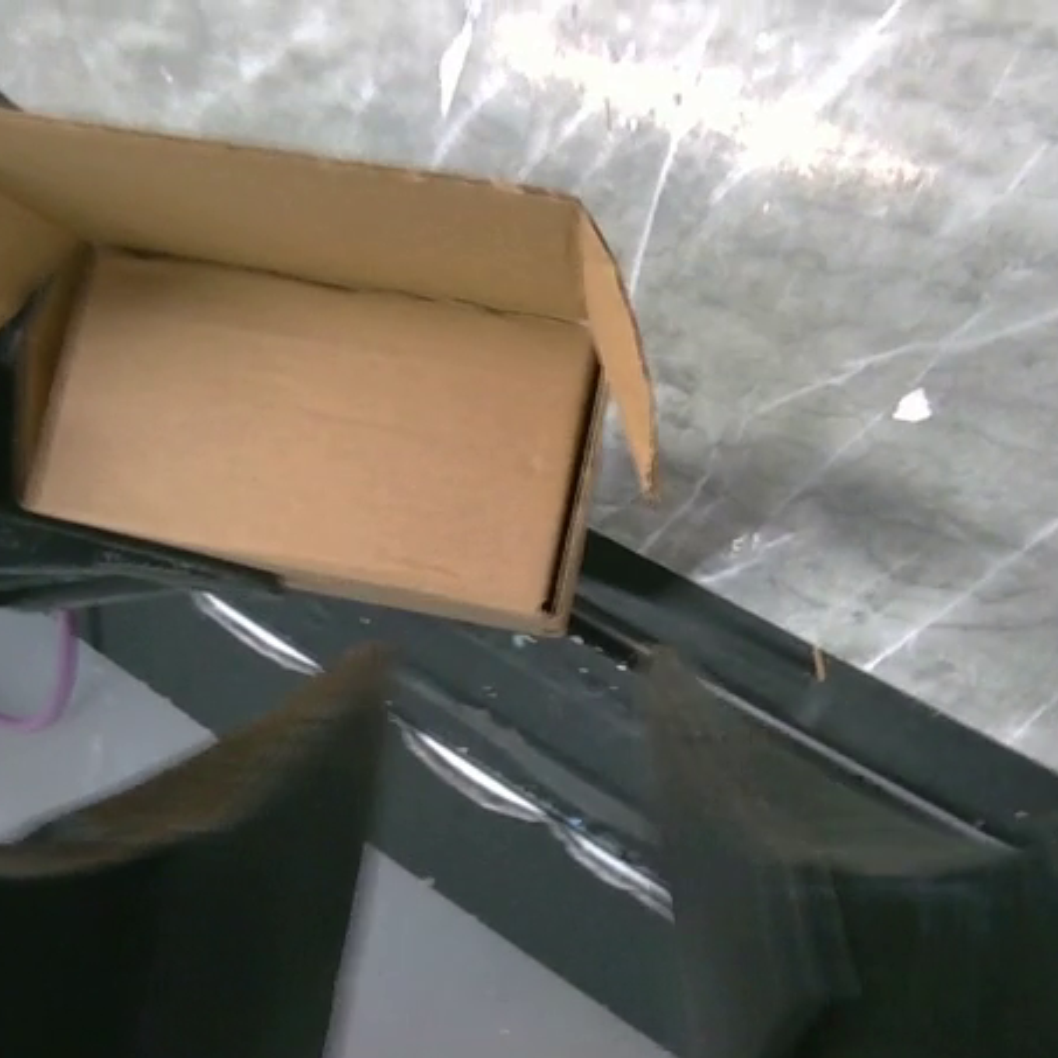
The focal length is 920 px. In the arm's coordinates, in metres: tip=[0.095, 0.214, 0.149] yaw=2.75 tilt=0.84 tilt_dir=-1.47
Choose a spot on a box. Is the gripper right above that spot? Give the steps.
Box: at (332, 374)
Spot straight below the gripper: (751, 553)
Offset right in the picture ≈ -0.049 m
Offset up in the picture ≈ 0.048 m
Picture right, in the arm's axes = (cos(yaw), sin(yaw)) = (cos(2.75), sin(2.75)) = (-0.924, 0.382)
Picture up, in the arm's axes = (-sin(yaw), cos(yaw)) = (-0.382, -0.924)
Move = offset right · picture right + offset up · picture up = -0.049 · (-0.924, 0.382) + 0.048 · (-0.382, -0.924) = (0.027, -0.063) m
New position = tip + move = (0.095, 0.214) + (0.027, -0.063) = (0.122, 0.151) m
Length of the move = √(0.027² + (-0.063)²) = 0.069 m
Lined up (within 0.02 m)? 0.069 ≥ 0.02, so no
